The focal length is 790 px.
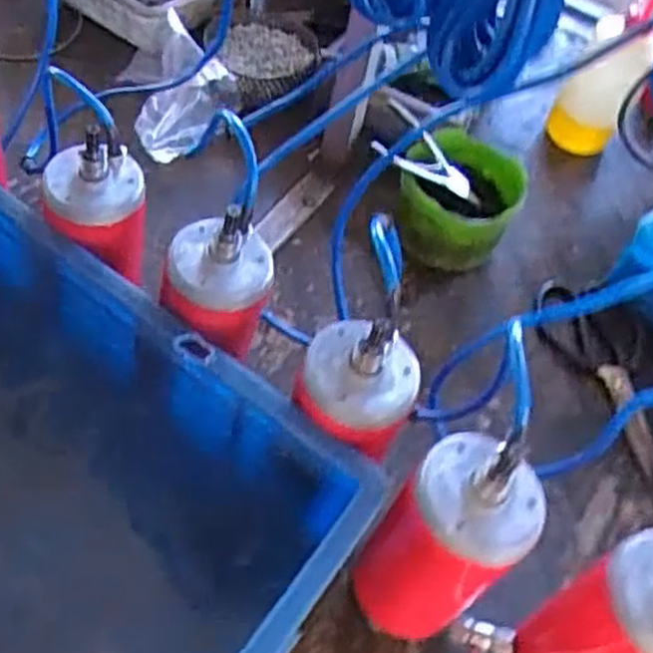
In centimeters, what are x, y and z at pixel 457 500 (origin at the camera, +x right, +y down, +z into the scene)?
(7.2, 9.7, 47.3)

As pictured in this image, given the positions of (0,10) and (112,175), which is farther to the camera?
(0,10)

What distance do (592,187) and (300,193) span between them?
31.9 centimetres

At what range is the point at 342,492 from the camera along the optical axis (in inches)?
19.74

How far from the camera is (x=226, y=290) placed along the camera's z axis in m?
0.519

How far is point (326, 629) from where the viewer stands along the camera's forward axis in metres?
0.588

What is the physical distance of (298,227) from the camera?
797 millimetres

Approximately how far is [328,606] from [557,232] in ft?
1.472

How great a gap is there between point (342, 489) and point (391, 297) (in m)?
0.121

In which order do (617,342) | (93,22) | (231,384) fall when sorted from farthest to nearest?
(93,22) > (617,342) > (231,384)

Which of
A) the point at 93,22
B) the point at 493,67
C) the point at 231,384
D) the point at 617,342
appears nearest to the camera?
the point at 493,67

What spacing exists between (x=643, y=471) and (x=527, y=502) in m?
0.264

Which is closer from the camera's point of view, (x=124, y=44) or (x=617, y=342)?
(x=617, y=342)

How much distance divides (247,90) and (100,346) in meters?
0.385

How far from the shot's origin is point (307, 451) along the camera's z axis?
0.507 m

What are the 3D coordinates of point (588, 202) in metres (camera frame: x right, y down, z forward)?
(0.275, -0.135, 0.864)

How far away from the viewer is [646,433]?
2.334 feet

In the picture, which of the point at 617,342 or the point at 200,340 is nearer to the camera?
the point at 200,340

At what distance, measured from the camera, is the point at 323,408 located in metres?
0.500

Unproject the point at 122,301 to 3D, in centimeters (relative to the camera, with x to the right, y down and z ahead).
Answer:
(-14.2, -1.8, 53.1)

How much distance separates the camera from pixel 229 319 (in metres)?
0.535

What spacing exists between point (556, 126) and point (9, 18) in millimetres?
695

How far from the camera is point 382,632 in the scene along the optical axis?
0.597 metres
